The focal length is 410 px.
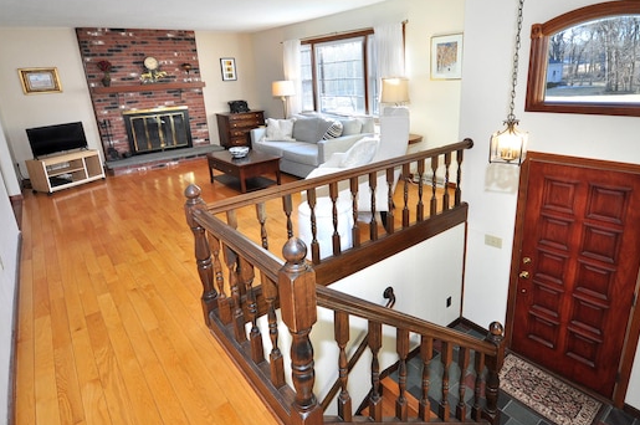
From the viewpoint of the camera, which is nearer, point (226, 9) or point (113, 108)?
point (226, 9)

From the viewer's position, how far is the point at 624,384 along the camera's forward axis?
3134 millimetres

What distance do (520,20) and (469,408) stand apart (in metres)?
3.20

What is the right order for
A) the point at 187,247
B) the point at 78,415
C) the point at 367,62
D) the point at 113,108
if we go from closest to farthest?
1. the point at 78,415
2. the point at 187,247
3. the point at 367,62
4. the point at 113,108

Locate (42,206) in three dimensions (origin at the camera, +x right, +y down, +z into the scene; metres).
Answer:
(-3.61, -0.07, 5.58)

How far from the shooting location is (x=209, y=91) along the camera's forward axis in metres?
8.90

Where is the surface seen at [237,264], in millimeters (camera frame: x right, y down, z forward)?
(-395, 253, 2007)

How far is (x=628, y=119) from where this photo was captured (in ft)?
8.88

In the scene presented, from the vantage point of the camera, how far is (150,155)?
790cm

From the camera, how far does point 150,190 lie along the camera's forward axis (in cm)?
610

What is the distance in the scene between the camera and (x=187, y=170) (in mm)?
7320

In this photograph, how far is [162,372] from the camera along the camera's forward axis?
220 cm

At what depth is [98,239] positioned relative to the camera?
426 cm

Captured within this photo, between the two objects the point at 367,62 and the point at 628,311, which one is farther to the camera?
the point at 367,62

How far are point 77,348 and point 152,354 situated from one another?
1.64 feet

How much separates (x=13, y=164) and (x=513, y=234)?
22.6 ft

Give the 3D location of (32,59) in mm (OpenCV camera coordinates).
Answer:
(-4658, -2494, 7044)

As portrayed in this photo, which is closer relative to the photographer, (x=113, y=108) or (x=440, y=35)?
(x=440, y=35)

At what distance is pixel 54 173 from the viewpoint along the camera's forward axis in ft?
21.4

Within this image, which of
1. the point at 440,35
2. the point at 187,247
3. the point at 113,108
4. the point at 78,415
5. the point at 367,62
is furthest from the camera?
the point at 113,108

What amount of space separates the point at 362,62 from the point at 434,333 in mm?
5393

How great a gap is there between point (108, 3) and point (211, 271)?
431 cm

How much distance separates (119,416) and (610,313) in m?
3.50
